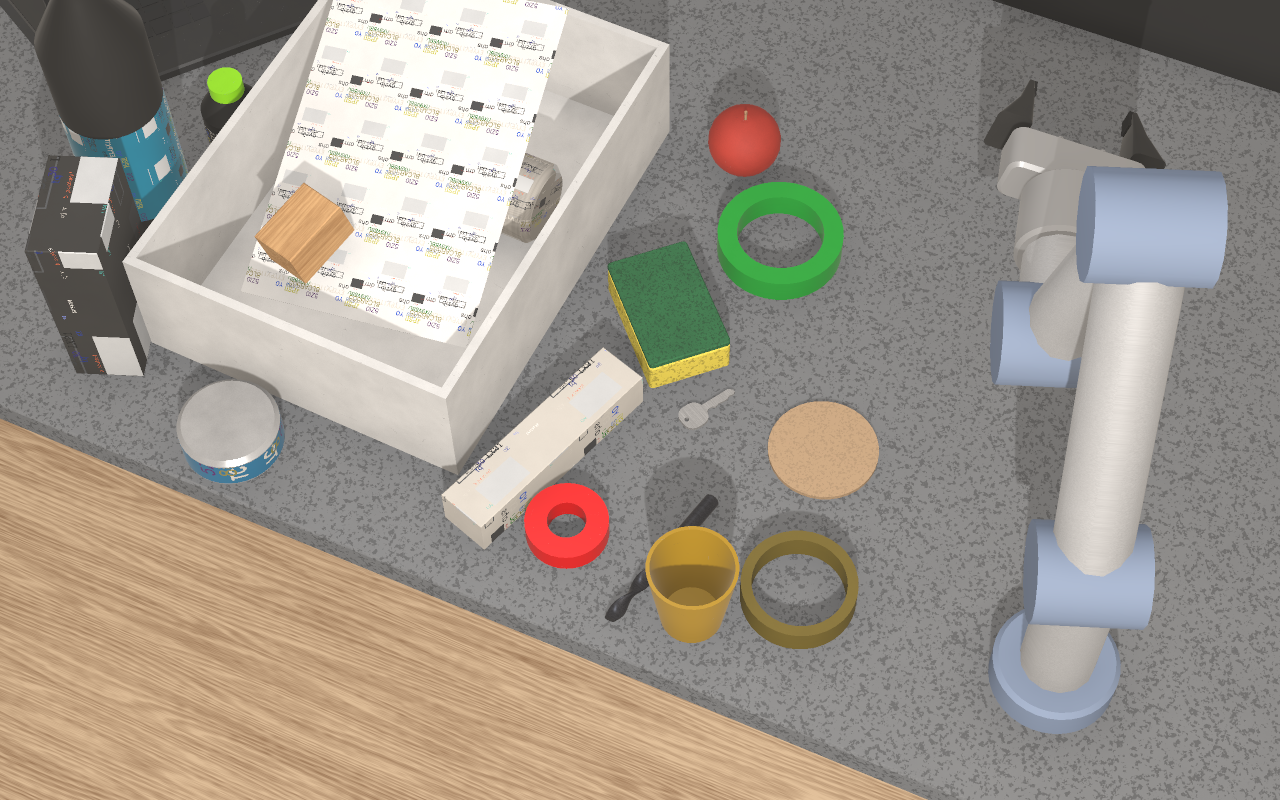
Prompt: the block located at (304, 233) further from lens than pixel (1065, 541)
Response: yes

Prompt: Which one is deeper in the image, pixel (609, 286) or pixel (664, 700)?
Response: pixel (664, 700)

Prompt: how far is the block located at (304, 233) from the can located at (230, 431) in real life
Measure in feet. Just the number.
Response: 0.6

Prompt: Report the point-to-point distance between pixel (1113, 145) and the coaster located at (823, 450). Measure in feet. Just the number.
Response: 1.4

Prompt: Estimate the distance between the camera and the coaster located at (823, 450). Measure in feet. Just the number.
Response: 6.0

Prompt: Quick one: pixel (849, 675) or pixel (1113, 145), which is farther out from the camera?
Response: pixel (1113, 145)

Prompt: Give me the depth of the can located at (230, 431). Measure in feet. Just the number.
Response: 5.9

Prompt: How far back from the lens is pixel (1162, 530) in feet? Just the number.
Response: 5.8

